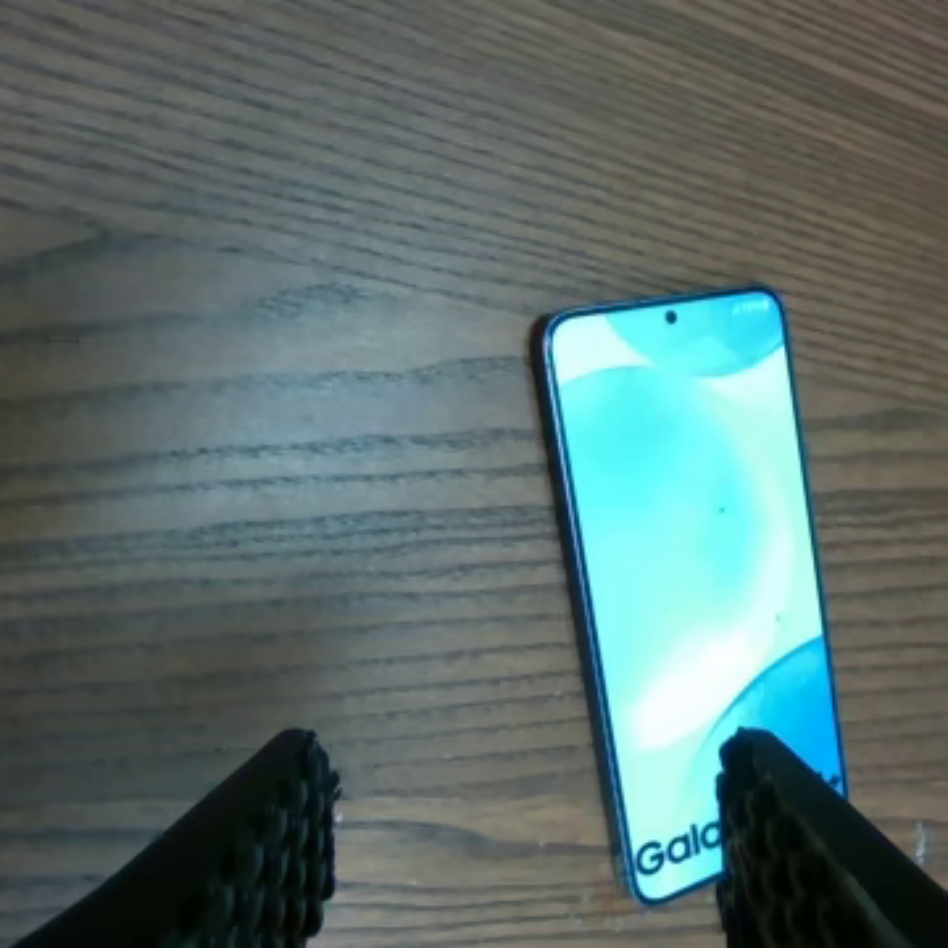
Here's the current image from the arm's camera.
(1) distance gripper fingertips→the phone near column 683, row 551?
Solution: 14.3 centimeters
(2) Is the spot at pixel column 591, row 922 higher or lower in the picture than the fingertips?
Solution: lower
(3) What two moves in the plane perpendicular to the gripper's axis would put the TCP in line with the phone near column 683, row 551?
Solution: 4.9 centimeters to the right, then 4.6 centimeters down
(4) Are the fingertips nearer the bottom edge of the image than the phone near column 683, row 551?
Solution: yes
